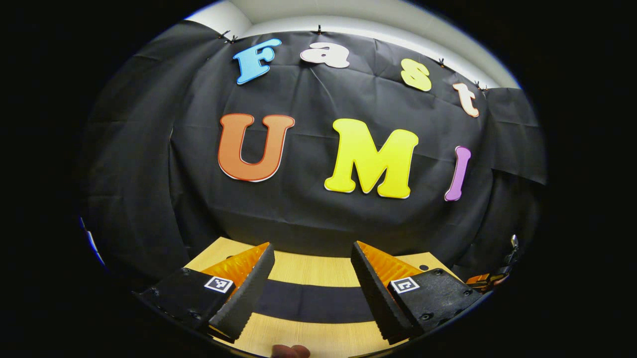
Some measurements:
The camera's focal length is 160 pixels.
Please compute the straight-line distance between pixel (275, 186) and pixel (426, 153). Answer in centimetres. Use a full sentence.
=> The actual distance between pixel (275, 186) and pixel (426, 153) is close to 65.0 centimetres.
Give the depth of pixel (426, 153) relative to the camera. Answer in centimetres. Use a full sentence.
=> In this image, the depth of pixel (426, 153) is roughly 56.0 centimetres.
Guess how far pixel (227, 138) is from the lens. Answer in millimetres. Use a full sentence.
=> Pixel (227, 138) sits 563 millimetres from the camera.
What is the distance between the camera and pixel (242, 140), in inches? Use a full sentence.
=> Relative to the camera, pixel (242, 140) sits at a depth of 22.3 inches.
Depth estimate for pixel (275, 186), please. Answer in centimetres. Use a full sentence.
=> Pixel (275, 186) has a depth from the camera of 58.8 centimetres.
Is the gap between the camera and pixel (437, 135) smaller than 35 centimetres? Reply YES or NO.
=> NO
